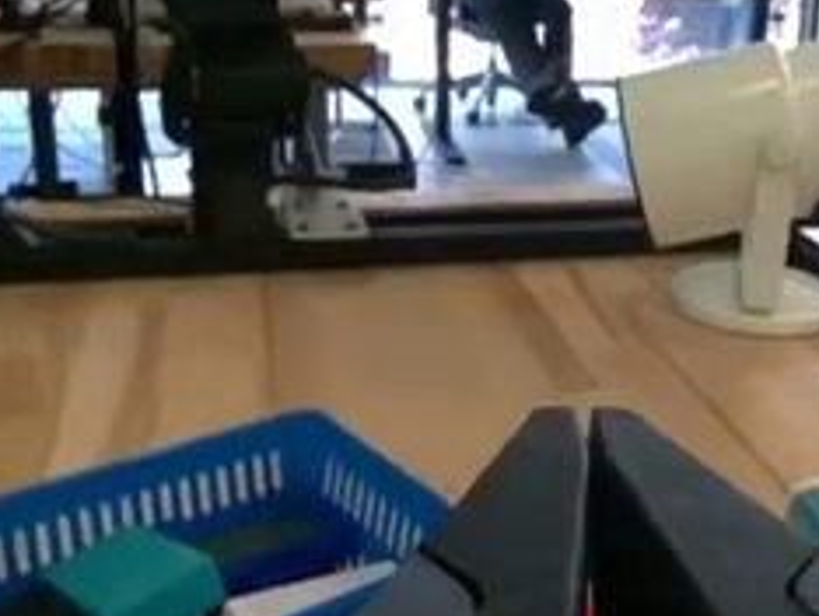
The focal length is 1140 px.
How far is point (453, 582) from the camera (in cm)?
7.0
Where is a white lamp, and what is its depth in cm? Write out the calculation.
Location: (764, 124)
Endpoints: (743, 49), (813, 330)
Size in pixels = √((813 − 743)² + (330 − 49)²) = 290 px
True size ≈ 16.7 cm
Distance from the camera = focal length × true size / size in pixels = 1140 × 16.7 / 290 = 65.6 cm
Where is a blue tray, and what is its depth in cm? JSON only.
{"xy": [288, 463], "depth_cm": 41.9}
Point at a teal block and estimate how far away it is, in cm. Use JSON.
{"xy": [141, 586], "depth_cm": 33.6}
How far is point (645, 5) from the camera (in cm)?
422.0
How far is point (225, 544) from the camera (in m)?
0.391
